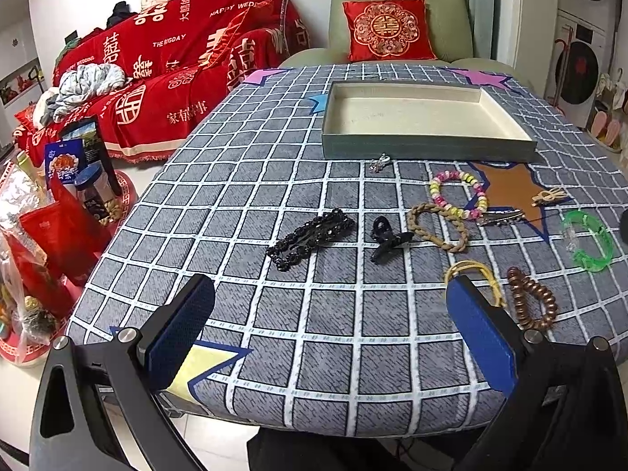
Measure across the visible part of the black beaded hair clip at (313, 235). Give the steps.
Physical size ~ 8.0 cm
Opposite edges: (272, 261), (346, 216)
Size in the image = sqrt((346 - 272)**2 + (261 - 216)**2) = 87 px
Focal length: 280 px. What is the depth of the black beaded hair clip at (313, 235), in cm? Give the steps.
Depth = focal length * physical size / size in the image = 280 * 8.0 / 87 = 25.7 cm
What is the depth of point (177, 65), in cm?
152.4
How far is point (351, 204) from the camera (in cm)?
28.0
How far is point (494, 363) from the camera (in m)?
0.061
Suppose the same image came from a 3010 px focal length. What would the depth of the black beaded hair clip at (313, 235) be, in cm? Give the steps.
Depth = focal length * physical size / size in the image = 3010 * 8.0 / 87 = 276.8 cm
